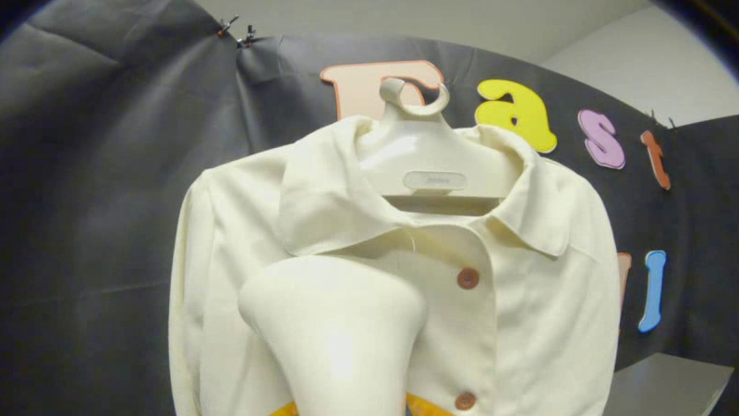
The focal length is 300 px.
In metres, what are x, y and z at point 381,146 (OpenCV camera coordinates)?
(0.010, -0.057, 0.234)

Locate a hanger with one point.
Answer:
[429,165]

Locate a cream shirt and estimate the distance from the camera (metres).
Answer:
(539, 310), 0.180 metres

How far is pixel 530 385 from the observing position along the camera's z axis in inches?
6.25

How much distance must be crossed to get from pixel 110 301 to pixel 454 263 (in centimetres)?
38.8

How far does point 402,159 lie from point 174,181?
372mm

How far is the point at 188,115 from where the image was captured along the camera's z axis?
0.453 metres

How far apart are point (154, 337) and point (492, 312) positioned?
39.3cm

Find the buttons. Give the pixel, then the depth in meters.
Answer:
[467,278], 0.182 meters

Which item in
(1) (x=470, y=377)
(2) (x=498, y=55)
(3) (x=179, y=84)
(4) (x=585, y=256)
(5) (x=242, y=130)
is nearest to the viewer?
(1) (x=470, y=377)

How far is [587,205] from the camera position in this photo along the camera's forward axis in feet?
0.767

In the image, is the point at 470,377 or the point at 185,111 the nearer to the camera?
the point at 470,377

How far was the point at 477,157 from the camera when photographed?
23.3 cm

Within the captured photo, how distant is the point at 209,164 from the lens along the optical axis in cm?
47.7

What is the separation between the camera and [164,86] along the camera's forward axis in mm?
404

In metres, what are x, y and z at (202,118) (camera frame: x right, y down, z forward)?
(-0.312, -0.214, 0.486)

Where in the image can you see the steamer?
[338,365]

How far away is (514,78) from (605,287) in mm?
718

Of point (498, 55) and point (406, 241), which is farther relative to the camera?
point (498, 55)

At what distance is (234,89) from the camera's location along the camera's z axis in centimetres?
58.8

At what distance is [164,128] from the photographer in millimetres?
399
